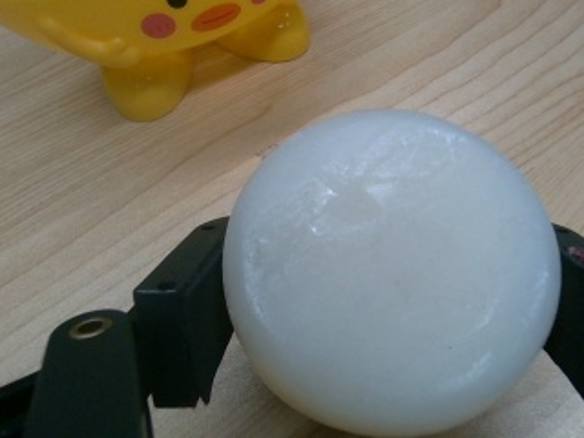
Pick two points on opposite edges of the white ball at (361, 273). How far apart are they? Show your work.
True size: about 6.2 cm
Endpoints: (225, 273), (559, 273)
Size in pixels = 559 - 225 = 334 px
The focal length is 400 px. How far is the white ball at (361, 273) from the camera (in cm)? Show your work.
Distance from the camera = focal length * true size / size in pixels = 400 * 6.2 / 334 = 7.4 cm
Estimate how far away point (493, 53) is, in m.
0.17
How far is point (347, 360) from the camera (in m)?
0.07
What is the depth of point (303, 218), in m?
0.07
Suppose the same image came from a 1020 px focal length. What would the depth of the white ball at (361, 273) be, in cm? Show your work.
Distance from the camera = focal length * true size / size in pixels = 1020 * 6.2 / 334 = 18.9 cm
